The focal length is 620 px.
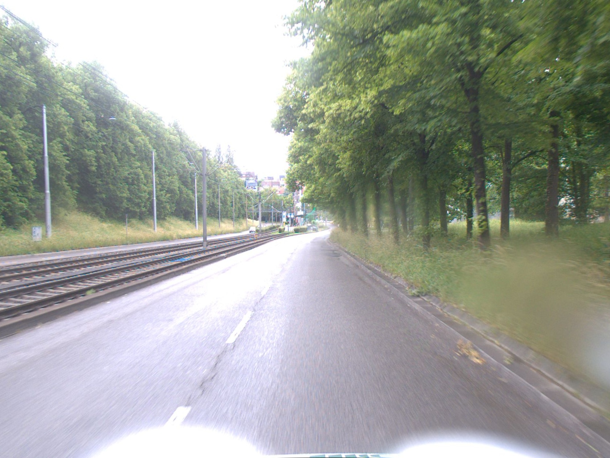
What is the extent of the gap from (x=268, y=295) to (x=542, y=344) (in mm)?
8057

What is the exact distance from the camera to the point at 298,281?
17.5 m

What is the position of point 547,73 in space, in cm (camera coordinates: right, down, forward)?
(343, -208, 856)

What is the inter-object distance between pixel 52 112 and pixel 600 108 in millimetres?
46283

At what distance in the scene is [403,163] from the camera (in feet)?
61.7

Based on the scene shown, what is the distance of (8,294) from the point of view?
13.8 m

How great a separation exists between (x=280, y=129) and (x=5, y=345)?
57.0 ft

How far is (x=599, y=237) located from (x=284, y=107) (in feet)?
42.2

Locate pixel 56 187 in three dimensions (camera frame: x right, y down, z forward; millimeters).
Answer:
(-20946, -3323, 52608)

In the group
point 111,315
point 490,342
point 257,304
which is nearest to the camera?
point 490,342

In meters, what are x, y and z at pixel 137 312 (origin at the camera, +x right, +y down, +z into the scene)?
(-3.02, 1.43, 11.25)

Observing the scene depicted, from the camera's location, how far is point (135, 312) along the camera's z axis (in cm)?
1107

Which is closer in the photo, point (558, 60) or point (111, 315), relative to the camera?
point (558, 60)

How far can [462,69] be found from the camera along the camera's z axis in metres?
10.5

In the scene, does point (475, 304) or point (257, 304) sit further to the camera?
point (257, 304)

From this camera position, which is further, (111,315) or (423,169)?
(423,169)

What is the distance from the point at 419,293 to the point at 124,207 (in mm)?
60854

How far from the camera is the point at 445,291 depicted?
37.0 feet

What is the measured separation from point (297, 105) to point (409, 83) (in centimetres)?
1063

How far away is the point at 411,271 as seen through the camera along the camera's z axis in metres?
15.7

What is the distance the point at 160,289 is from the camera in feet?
50.0

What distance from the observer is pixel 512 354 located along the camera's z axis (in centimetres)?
685

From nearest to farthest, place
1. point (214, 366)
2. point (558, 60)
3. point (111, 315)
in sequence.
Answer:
point (214, 366) → point (558, 60) → point (111, 315)
